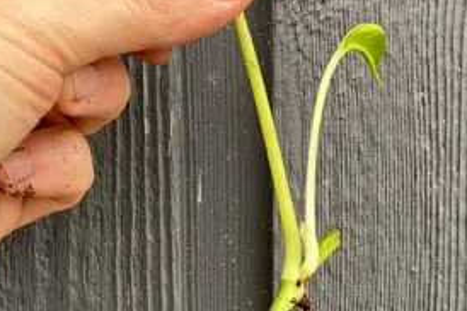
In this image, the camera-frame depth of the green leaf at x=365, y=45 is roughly 0.349 m.
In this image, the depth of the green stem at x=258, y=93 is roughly 0.349 m.
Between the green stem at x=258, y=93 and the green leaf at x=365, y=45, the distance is 0.031 m.
